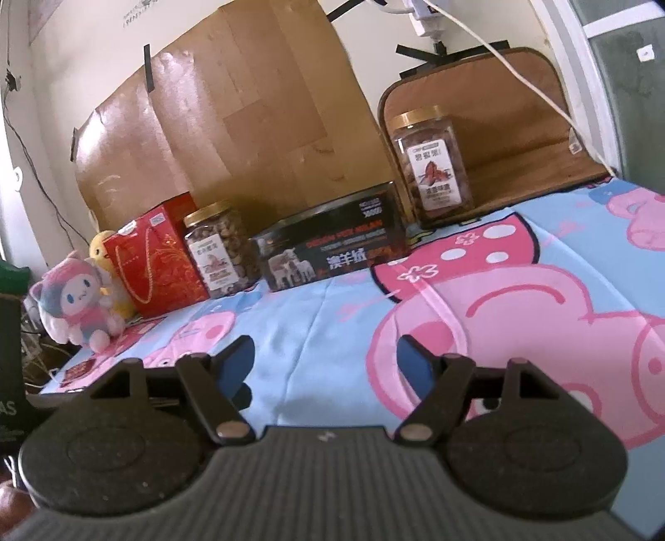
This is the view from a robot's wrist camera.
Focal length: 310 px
**Give the depth of the cardboard sheet at pixel <233, 124> relative to the camera.
(A) 102 millimetres
(B) 533 millimetres
(C) 177 millimetres
(D) 307 millimetres**
(B)

**How far does point <356, 35> sit from the cardboard sheet at pixel <233, 124>?
(A) 286 millimetres
(B) 131 millimetres**
(A)

**Which of these two is further from the camera: point <260, 385>, point <508, 240>?
(A) point <508, 240>
(B) point <260, 385>**
(A)

**depth from camera for point <226, 124>
(A) 831 millimetres
(B) 535 millimetres**
(B)

**From where this photo was taken, how far away is point <356, 35>?
(A) 433 millimetres
(B) 820 millimetres**
(A)

**Who's farther from the camera here, point <388, 145> or point <94, 181>?
(A) point <94, 181>
(B) point <388, 145>**
(A)

**How far does the camera sit from point <217, 18>?
(A) 436 millimetres
(B) 265 millimetres
(C) 98 millimetres
(D) 161 millimetres**
(A)

**Not the pixel distance, the real one: how far is point <226, 124> from point <94, 181>?
(A) 1507 millimetres
(B) 992 millimetres
(C) 430 millimetres
(D) 654 millimetres**
(C)

